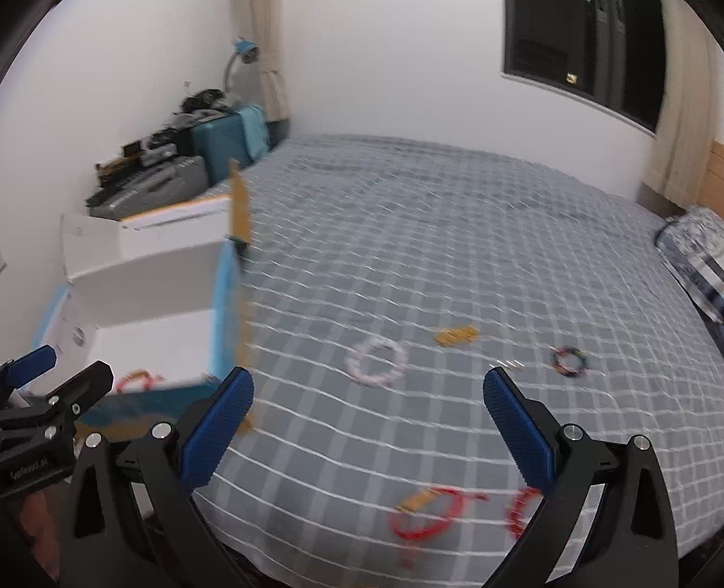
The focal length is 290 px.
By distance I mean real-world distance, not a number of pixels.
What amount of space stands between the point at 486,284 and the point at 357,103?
1040 mm

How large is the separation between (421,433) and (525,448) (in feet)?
0.813

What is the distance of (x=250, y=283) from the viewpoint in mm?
480

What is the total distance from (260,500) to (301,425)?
0.100m

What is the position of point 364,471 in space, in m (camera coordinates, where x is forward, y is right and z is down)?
(0.256, 0.001, 0.184)

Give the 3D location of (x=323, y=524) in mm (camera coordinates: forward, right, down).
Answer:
(207, -39, 222)

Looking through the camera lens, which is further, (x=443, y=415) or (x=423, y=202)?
(x=423, y=202)

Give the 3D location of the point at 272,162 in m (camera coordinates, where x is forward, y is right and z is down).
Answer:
(1.018, -0.359, -0.521)

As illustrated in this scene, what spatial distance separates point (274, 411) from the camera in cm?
30.1

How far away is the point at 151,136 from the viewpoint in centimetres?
76.3

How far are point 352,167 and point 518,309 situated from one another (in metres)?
0.778

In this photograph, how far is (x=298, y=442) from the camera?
27.4 cm

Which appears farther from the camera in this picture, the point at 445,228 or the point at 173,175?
the point at 173,175

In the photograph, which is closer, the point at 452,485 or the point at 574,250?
the point at 452,485

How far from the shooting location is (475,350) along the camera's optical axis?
1.214 feet

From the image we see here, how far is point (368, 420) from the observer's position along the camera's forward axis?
30.5 centimetres

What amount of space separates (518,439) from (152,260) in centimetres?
46.7

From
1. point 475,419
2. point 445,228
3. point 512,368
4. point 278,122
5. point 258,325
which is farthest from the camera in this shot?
point 278,122

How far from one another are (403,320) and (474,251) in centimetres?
28.1

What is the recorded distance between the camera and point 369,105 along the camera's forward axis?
105.8cm

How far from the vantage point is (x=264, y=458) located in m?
0.256

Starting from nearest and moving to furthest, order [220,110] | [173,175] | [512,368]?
[512,368] → [173,175] → [220,110]

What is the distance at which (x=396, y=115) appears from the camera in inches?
41.60
